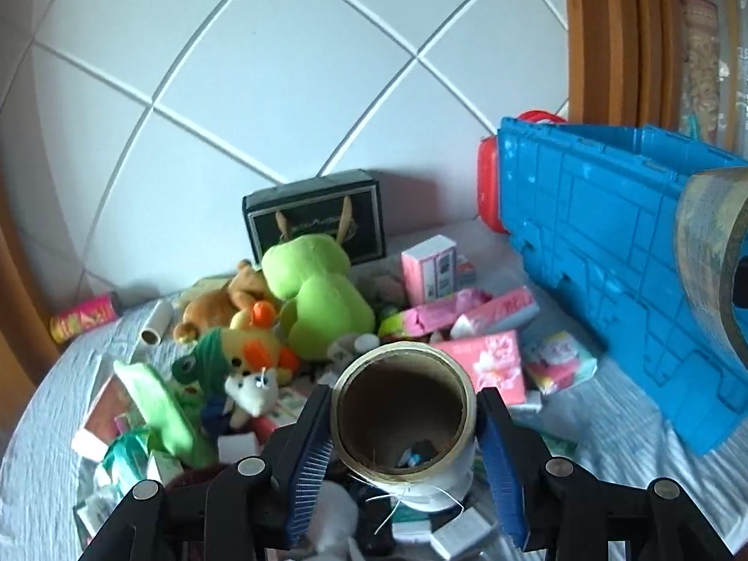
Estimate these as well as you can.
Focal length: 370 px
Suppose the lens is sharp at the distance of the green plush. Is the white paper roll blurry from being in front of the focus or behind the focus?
In front of the focus

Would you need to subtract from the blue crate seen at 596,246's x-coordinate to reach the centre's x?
Yes

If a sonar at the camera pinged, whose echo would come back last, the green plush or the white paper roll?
The green plush

